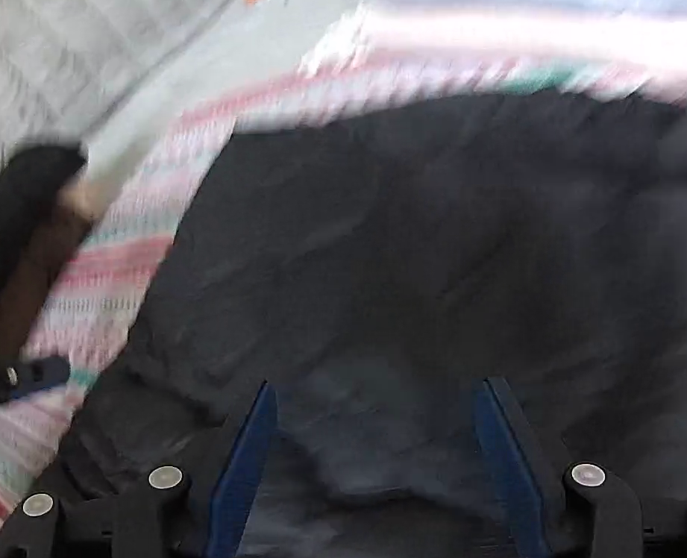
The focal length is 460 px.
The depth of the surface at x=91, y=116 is 97.5 centimeters.
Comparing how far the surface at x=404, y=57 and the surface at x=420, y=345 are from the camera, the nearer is the surface at x=420, y=345.
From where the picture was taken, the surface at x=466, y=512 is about 18.4 centimeters away.
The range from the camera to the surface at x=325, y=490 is 22.8 centimeters.
